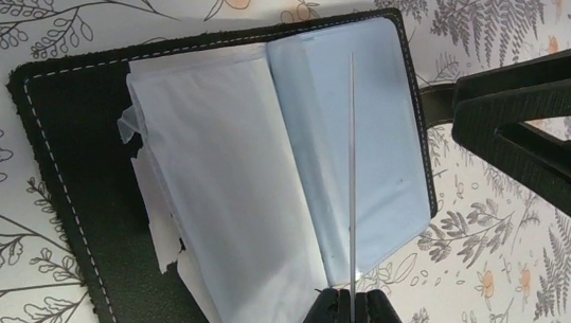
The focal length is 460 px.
Between the spot at pixel (x=547, y=87) and the spot at pixel (x=543, y=28), the nearer to the camera turns out to be the spot at pixel (x=547, y=87).
Looking through the camera, the spot at pixel (x=442, y=267) is about 0.242 m away.
The photo places the spot at pixel (x=264, y=313) at a depth of 0.144 m.
Depth-wise, of the spot at pixel (x=164, y=217) and the spot at pixel (x=335, y=168), the nearer is the spot at pixel (x=164, y=217).
Straight-line distance, the spot at pixel (x=547, y=87) to the spot at pixel (x=275, y=202): 0.097 m.
The range from the camera to the spot at pixel (x=275, y=202) is 0.155 m.
